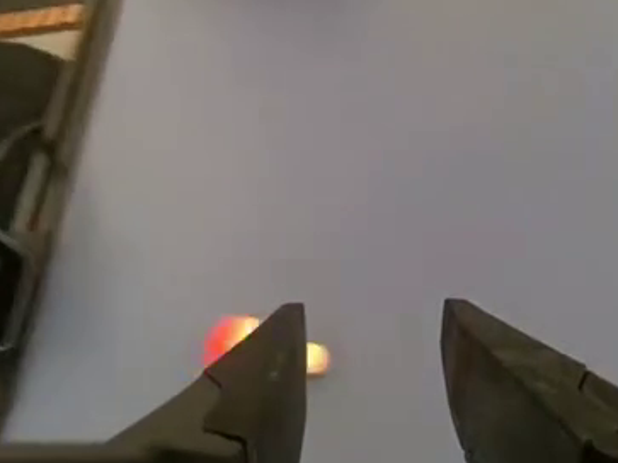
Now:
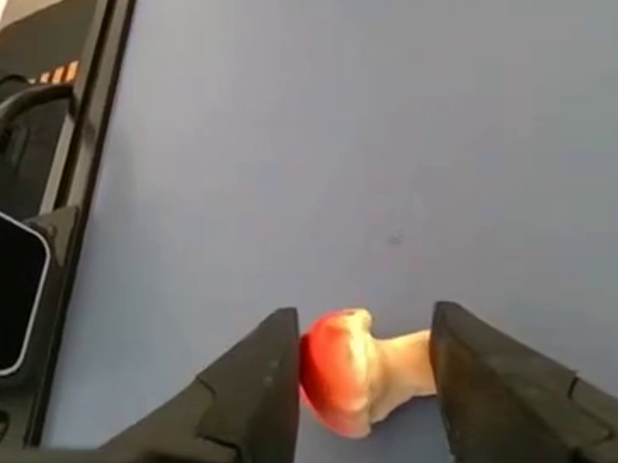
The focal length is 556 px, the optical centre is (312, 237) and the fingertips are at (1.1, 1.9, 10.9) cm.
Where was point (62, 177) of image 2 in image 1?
[34, 207]
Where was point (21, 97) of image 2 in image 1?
[13, 141]
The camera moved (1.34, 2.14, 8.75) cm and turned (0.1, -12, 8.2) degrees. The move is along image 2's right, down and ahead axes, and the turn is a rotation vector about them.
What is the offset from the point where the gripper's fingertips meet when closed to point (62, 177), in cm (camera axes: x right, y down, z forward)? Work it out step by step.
Same point in image 1: (34, 207)
Lens distortion: small
With the camera's turn undone = (34, 207) rotated by (-0.1, 12, -8.2) degrees = (166, 239)
Parallax in x = 166 - 62 = 104 px
Pixels from centre = 166 - 312 = -146 px
Depth = (focal length · move right - pixels from centre · move ahead) / parallax = (556 · 1.34 - (-146) · 8.75) / 104 = (745.04 - (-1277.5)) / 104 = 2022.54 / 104 = 19.4 cm
Right of the camera = (x - centre x) · depth / focal length = (62 - 312) · 19.4 / 556 = -8.7 cm
Down from the camera = (y - centre y) · depth / focal length = (177 - 237) · 19.4 / 556 = -2.1 cm
Offset = (right, down, depth) - fingertips = (-8.7, -2.1, 19.4) - (1.1, 1.9, 10.9) = (-9.8, -4.0, 8.5) cm
Is that point where the fingertips would close? no
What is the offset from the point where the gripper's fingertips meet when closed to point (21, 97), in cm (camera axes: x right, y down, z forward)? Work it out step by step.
Same point in image 1: (13, 141)
Lens distortion: small
With the camera's turn undone = (13, 141) rotated by (-0.1, 12, -8.2) degrees = (140, 182)
Parallax in x = 140 - 21 = 119 px
Pixels from centre = 140 - 312 = -172 px
Depth = (focal length · move right - pixels from centre · move ahead) / parallax = (556 · 1.34 - (-172) · 8.75) / 119 = (745.04 - (-1505)) / 119 = 2250.04 / 119 = 18.9 cm
Right of the camera = (x - centre x) · depth / focal length = (21 - 312) · 18.9 / 556 = -9.9 cm
Down from the camera = (y - centre y) · depth / focal length = (97 - 237) · 18.9 / 556 = -4.8 cm
Offset = (right, down, depth) - fingertips = (-9.9, -4.8, 18.9) - (1.1, 1.9, 10.9) = (-11.0, -6.7, 8.0) cm
Is that point where the fingertips would close? no
